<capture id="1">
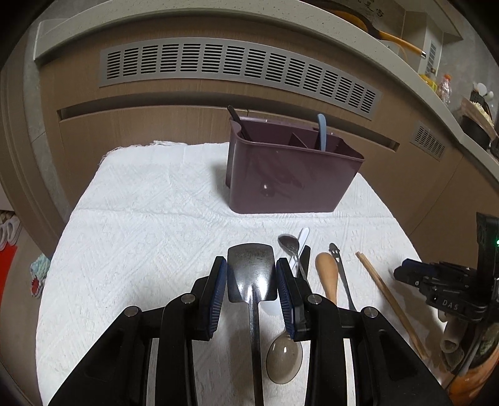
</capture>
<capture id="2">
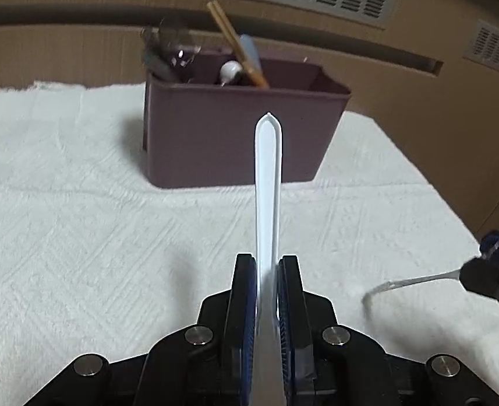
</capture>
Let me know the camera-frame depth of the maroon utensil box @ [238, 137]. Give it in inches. 12.2 in
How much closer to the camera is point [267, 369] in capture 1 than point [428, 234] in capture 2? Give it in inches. 9.2 in
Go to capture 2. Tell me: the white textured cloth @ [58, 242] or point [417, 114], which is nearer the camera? the white textured cloth @ [58, 242]
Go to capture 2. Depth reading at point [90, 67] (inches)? 15.5 in
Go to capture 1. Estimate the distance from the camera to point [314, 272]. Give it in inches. 8.4 in
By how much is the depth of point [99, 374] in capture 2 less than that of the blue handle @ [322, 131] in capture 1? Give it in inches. 7.9 in
